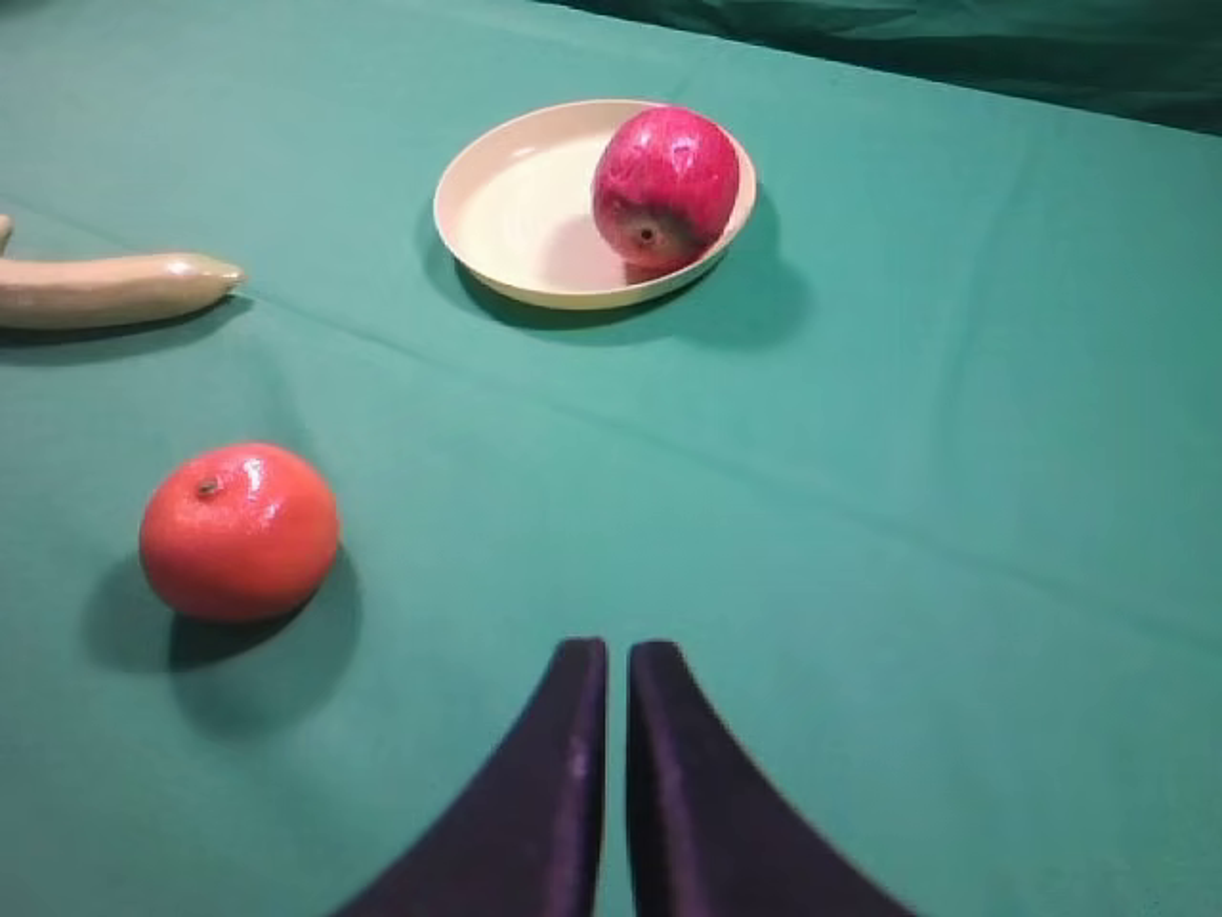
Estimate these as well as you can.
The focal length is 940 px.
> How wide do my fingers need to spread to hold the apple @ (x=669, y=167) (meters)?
Looks like 0.071m.
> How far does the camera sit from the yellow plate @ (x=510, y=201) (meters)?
It's about 0.564m away.
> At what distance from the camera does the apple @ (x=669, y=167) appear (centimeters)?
It's 46.1cm away.
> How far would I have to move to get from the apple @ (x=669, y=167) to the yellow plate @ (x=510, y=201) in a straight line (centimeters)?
Best guess: 13.6cm.
